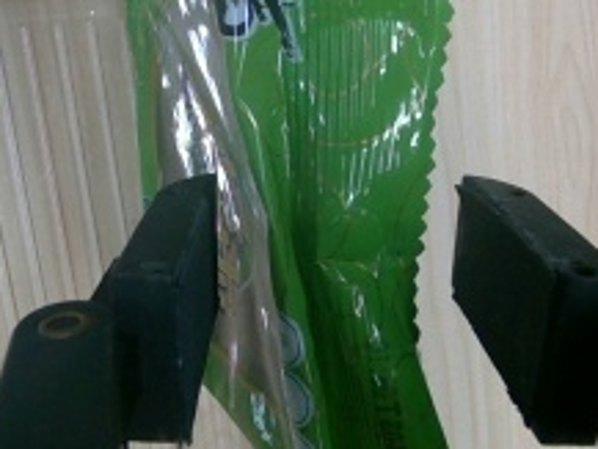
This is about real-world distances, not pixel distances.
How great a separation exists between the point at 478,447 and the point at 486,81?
0.541 feet

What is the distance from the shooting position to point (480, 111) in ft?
0.817

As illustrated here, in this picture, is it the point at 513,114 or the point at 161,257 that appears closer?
the point at 161,257

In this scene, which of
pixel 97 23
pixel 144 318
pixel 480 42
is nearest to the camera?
pixel 144 318

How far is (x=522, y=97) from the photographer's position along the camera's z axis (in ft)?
0.833

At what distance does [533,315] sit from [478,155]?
0.184 metres

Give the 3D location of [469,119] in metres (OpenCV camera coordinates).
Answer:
(0.071, -0.044, 0.248)

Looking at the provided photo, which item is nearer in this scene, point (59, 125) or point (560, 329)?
point (560, 329)

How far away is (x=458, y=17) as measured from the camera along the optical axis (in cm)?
23.7

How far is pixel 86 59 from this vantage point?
0.198 meters

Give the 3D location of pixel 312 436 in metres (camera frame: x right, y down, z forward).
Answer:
(0.002, 0.026, 0.075)

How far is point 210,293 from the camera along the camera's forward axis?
0.090 metres

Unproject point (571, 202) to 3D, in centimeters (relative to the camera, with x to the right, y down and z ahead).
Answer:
(12.3, -1.0, 27.2)

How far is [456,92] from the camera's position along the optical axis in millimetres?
244

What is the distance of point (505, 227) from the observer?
0.282ft

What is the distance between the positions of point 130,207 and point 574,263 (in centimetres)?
16.6

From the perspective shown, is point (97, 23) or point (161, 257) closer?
point (161, 257)

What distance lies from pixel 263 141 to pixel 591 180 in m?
0.246

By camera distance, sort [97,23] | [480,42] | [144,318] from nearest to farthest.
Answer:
[144,318] → [97,23] → [480,42]

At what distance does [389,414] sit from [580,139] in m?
0.236

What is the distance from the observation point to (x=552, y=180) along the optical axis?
0.267 metres

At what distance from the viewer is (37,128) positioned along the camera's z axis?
197mm

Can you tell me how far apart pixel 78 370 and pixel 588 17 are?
0.878 feet
